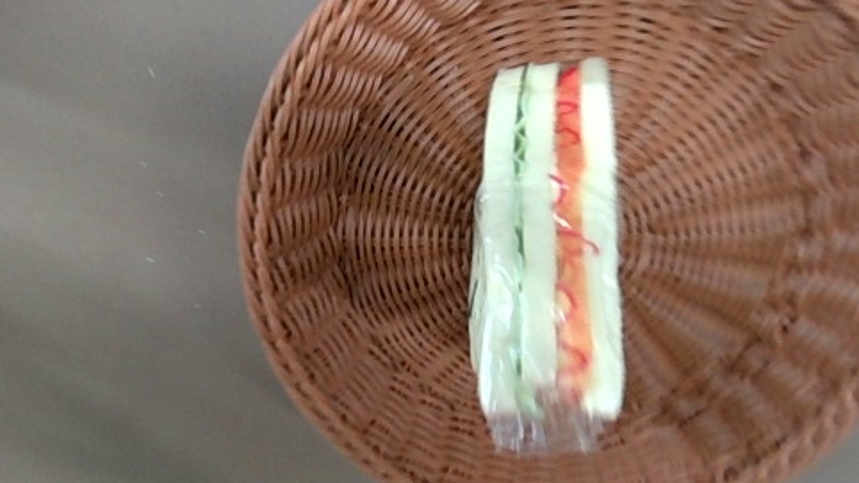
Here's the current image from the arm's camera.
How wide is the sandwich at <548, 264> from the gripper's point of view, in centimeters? 5.4 cm.
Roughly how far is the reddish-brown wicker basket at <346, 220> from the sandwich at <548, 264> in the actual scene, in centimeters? 12.6 cm.
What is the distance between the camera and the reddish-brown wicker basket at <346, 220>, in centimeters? 34.9 cm.
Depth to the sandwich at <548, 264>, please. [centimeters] 25.5 cm.
